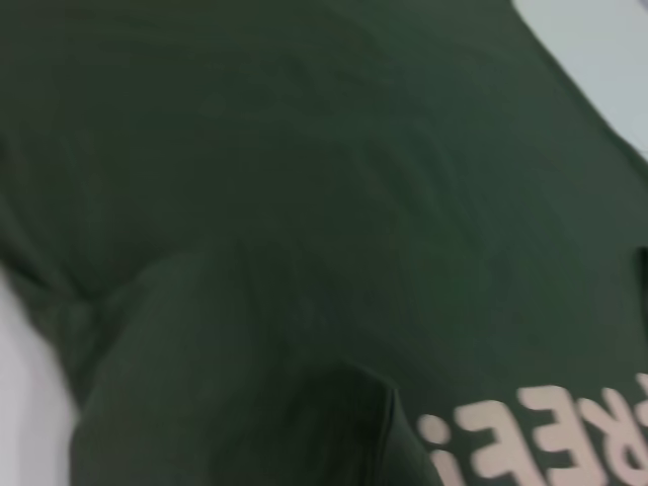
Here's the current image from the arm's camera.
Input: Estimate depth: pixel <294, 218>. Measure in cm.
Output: It's 33.3 centimetres away.
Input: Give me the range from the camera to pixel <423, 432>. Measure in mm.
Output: Pixel <423, 432> sits about 278 millimetres away.
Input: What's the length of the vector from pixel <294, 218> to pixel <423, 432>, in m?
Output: About 0.128 metres apart.
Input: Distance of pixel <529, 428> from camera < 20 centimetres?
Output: No
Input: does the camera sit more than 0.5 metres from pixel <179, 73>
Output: No
